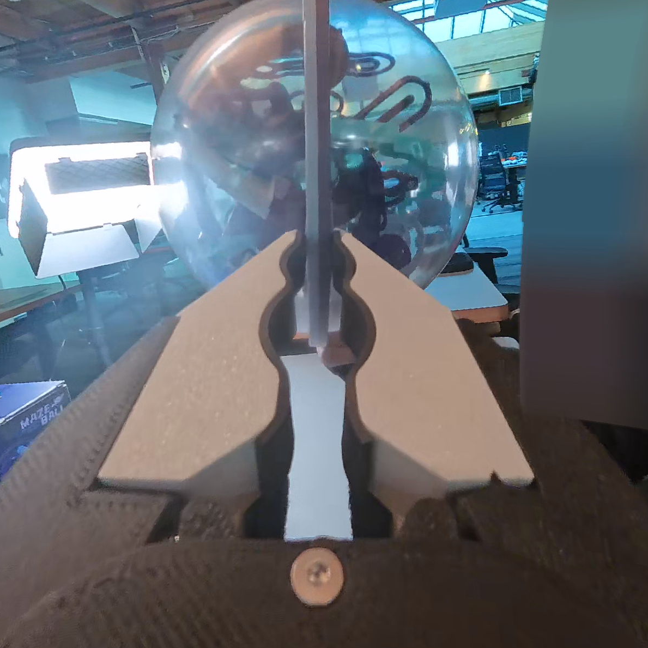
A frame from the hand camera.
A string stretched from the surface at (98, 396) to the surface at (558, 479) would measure 0.075 meters.
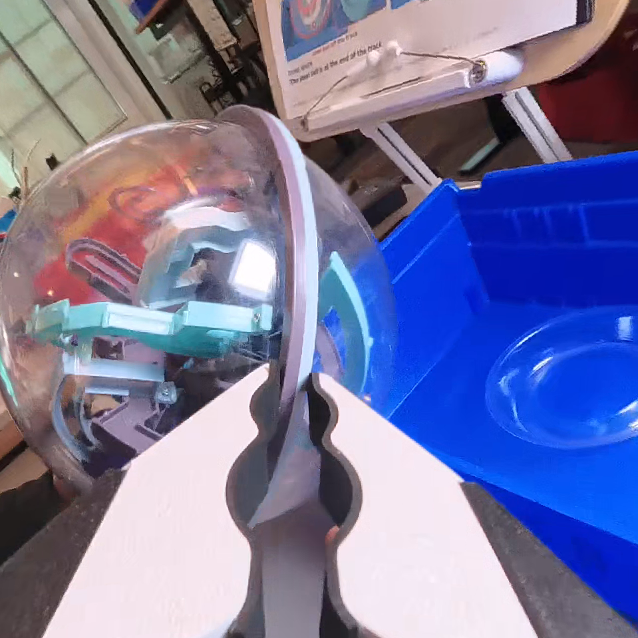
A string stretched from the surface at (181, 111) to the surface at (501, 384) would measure 5.544 meters.
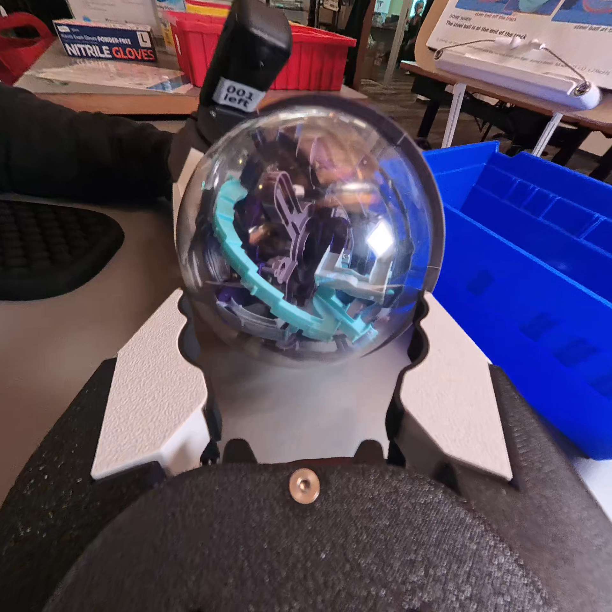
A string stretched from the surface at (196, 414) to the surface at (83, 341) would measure 0.205 meters.
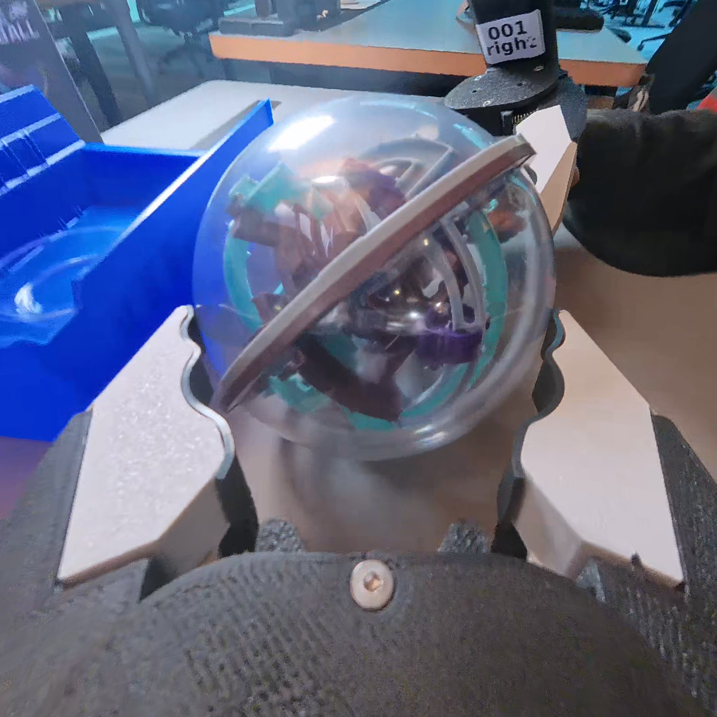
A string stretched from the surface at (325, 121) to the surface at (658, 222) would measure 0.336 meters.
